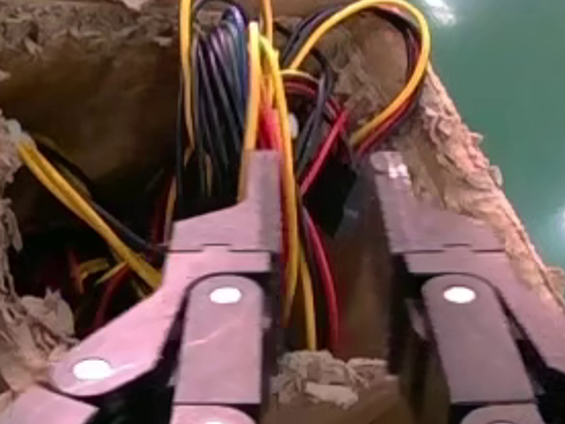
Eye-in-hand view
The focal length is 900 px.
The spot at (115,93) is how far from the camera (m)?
About 0.209 m.
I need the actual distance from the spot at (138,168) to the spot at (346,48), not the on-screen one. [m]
Around 0.063 m.
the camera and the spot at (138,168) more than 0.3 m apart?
No.
